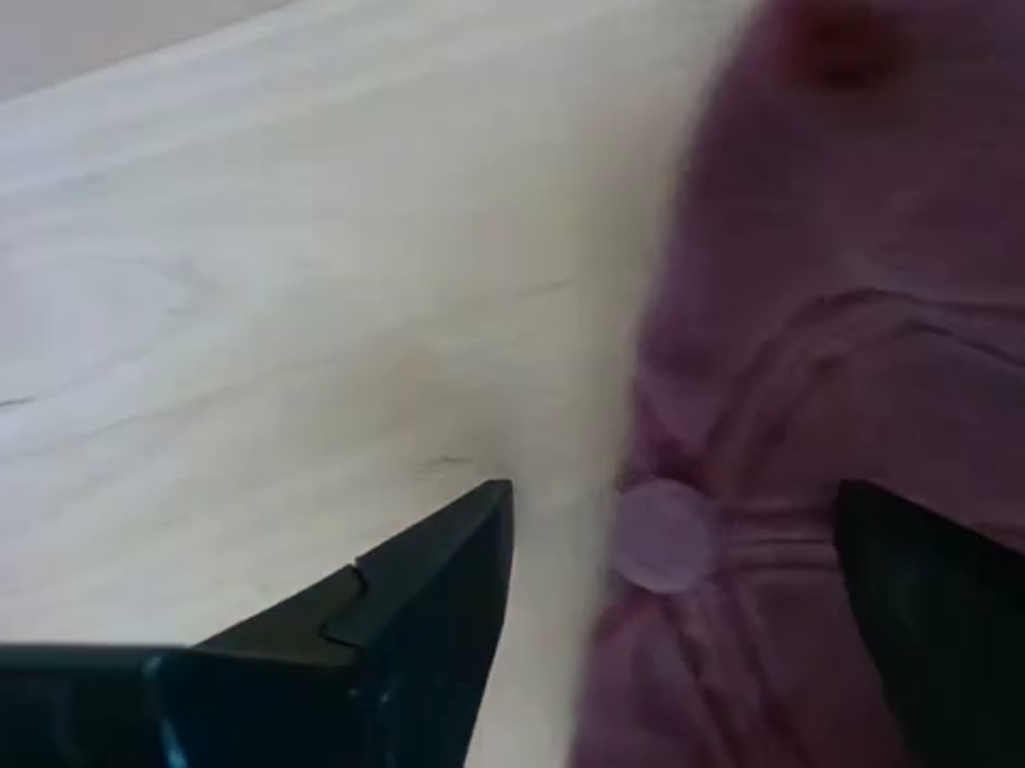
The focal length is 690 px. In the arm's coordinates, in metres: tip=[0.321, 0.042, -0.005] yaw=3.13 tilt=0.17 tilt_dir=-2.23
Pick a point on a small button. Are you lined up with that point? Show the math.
Small button: pixel (663, 532)
Going straight down, the gripper lands at: (655, 510)
Gap right in the picture ≈ 0.000 m
Gap up in the picture ≈ 0.000 m
Picture right, in the arm's axes = (cos(yaw), sin(yaw)) = (cos(3.13), sin(3.13)) = (-1.000, 0.012)
Picture up, in the arm's axes = (-sin(yaw), cos(yaw)) = (-0.012, -1.000)
Move = gap right × picture right + gap up × picture up = 0.000 × (-1.000, 0.012) + 0.000 × (-0.012, -1.000) = (0.000, 0.000) m
New position = tip + move = (0.321, 0.042) + (0.000, 0.000) = (0.321, 0.042) m
Length of the move = √(0.000² + 0.000²) = 0.000 m
Lined up (within 0.02 m)? 0.000 < 0.02, so yes
